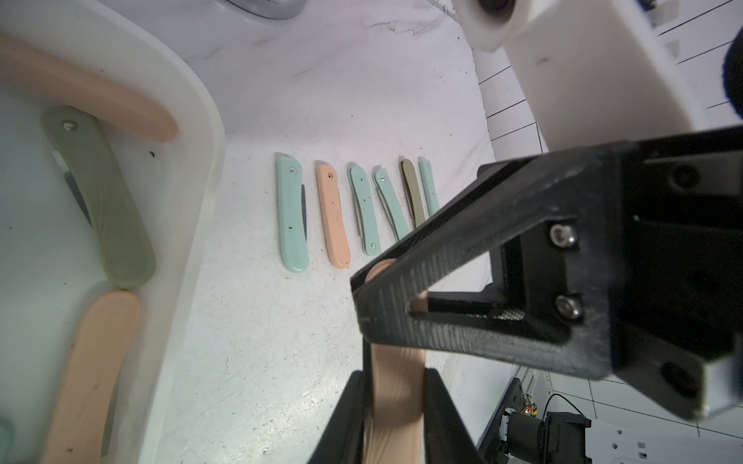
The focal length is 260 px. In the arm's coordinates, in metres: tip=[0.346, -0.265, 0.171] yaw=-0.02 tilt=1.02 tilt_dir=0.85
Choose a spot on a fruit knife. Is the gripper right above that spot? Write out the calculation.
Fruit knife: pixel (395, 405)
Going straight down, the gripper lands at: (384, 380)
Offset right in the image ≈ -0.005 m (as if seen from straight overhead; perspective puts the point's pixel right of the landing spot)
Offset up in the image ≈ -0.005 m
Image right, in the arm's axes = (cos(yaw), sin(yaw)) = (cos(-0.02), sin(-0.02)) = (1.000, -0.020)
Image up, in the arm's axes = (-sin(yaw), cos(yaw)) = (0.020, 1.000)
Move = offset right · image right + offset up · image up = -0.005 · (1.000, -0.020) + (-0.005) · (0.020, 1.000) = (-0.005, -0.005) m
Target = tip + move = (0.346, -0.265) + (-0.005, -0.005) = (0.341, -0.270) m
Distance to move = √((-0.005)² + (-0.005)²) = 0.007 m
Lined up (within 0.02 m)? 0.007 < 0.02, so yes
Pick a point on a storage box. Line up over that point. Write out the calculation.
Storage box: pixel (209, 161)
Going straight down, the gripper lands at: (384, 380)
Offset right in the image ≈ -0.048 m
Offset up in the image ≈ 0.096 m
Image right, in the arm's axes = (cos(yaw), sin(yaw)) = (cos(-0.02), sin(-0.02)) = (1.000, -0.020)
Image up, in the arm's axes = (-sin(yaw), cos(yaw)) = (0.020, 1.000)
Move = offset right · image right + offset up · image up = -0.048 · (1.000, -0.020) + 0.096 · (0.020, 1.000) = (-0.046, 0.097) m
Target = tip + move = (0.346, -0.265) + (-0.046, 0.097) = (0.300, -0.168) m
Distance to move = √((-0.046)² + 0.097²) = 0.107 m
Already lined up (within 0.02 m)? 0.107 ≥ 0.02, so no
